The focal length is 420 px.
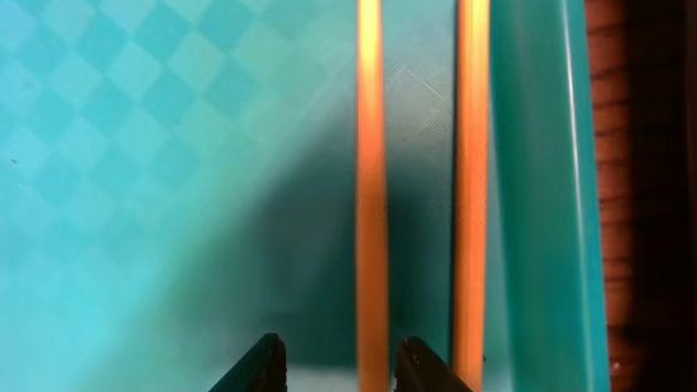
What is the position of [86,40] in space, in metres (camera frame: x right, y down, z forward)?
(-0.072, -0.042, 0.112)

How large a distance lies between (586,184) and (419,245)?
0.039m

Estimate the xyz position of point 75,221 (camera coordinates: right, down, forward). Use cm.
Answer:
(-7.6, 0.7, 11.3)

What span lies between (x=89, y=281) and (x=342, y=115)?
0.084 m

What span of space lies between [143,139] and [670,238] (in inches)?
5.33

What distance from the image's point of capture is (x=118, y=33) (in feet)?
0.363

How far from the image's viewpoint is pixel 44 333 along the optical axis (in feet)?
0.378

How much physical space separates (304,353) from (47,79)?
0.103 m

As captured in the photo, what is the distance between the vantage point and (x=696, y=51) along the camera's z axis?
0.313 ft

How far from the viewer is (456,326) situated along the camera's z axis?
10.1cm

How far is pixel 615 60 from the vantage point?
0.100m

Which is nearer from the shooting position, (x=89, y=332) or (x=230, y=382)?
(x=230, y=382)

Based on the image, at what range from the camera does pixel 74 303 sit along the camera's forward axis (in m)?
0.114

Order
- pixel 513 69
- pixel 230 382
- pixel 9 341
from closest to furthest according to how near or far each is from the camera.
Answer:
pixel 230 382 < pixel 513 69 < pixel 9 341

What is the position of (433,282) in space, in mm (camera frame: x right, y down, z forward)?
(21, 22, 103)

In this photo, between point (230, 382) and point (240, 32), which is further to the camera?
point (240, 32)

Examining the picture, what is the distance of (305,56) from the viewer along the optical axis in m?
0.105

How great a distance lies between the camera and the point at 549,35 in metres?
0.088

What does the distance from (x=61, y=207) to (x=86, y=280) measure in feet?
0.071

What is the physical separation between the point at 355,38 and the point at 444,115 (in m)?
0.029

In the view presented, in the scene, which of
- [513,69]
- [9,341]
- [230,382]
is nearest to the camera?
[230,382]

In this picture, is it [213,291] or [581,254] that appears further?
[213,291]

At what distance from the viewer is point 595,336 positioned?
0.087 m
